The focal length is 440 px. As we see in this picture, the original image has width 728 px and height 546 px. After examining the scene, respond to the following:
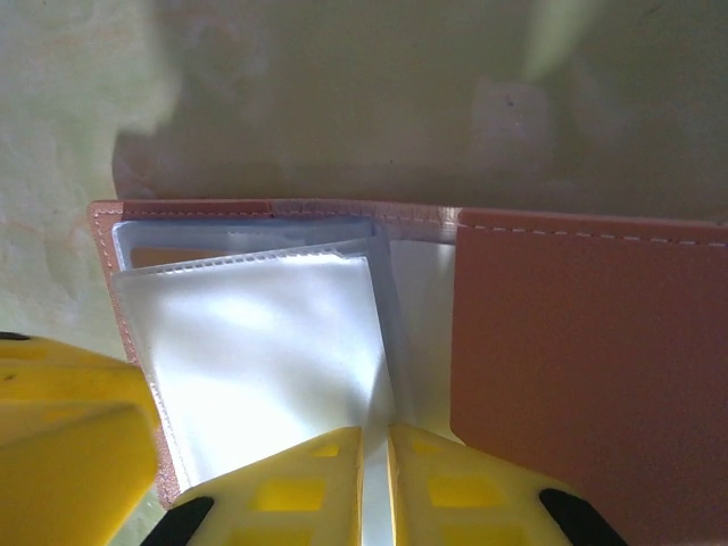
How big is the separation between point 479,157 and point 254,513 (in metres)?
0.07

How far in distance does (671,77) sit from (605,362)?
44 mm

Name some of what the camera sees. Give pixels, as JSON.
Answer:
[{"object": "clear sleeve", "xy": [262, 353]}]

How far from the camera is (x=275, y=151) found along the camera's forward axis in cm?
9.4

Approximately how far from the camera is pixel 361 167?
87 millimetres

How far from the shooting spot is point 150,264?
10.6 cm

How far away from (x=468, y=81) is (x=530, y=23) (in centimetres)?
1.2

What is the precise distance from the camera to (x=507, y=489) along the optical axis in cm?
6.5

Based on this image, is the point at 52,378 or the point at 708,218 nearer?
the point at 708,218

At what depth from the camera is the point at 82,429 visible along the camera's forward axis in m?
0.07

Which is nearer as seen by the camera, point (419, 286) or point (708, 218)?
point (708, 218)

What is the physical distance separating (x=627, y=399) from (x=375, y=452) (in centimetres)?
5.2

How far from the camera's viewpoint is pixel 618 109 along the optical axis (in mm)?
66

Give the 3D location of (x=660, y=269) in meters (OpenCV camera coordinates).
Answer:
(0.044, -0.001, 0.066)

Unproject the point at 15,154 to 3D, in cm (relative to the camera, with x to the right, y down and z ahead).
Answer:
(-10.7, -3.6, 13.3)

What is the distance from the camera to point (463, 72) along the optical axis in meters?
0.07

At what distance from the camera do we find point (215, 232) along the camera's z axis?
9.7 centimetres
